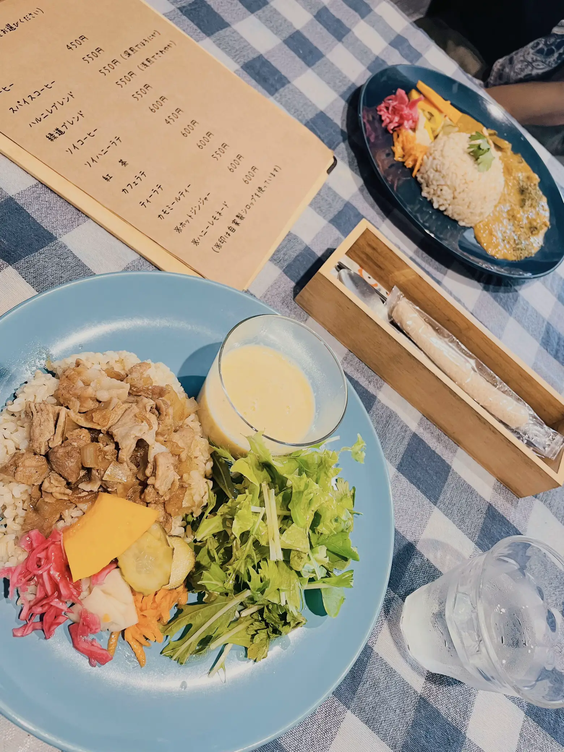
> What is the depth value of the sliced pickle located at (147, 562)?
12.2 inches
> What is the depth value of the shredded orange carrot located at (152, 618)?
12.5 inches
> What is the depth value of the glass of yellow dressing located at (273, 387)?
14.9 inches
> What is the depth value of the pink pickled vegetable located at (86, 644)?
11.8 inches
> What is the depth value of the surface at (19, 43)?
15.8 inches
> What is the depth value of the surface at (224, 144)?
17.8 inches
